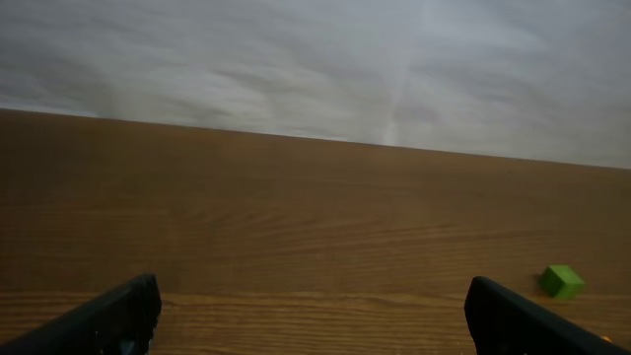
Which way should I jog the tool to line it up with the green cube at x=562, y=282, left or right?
From the hand's current position, the green cube at x=562, y=282 is to the right.

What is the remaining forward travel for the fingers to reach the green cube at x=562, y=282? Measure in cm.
In the pointing direction, the distance still to close between the jaws and the green cube at x=562, y=282 is 20.1 cm.

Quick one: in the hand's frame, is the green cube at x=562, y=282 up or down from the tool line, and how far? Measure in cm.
In the end effector's frame, the vertical correction needed to align with the green cube at x=562, y=282 is 18.6 cm down.

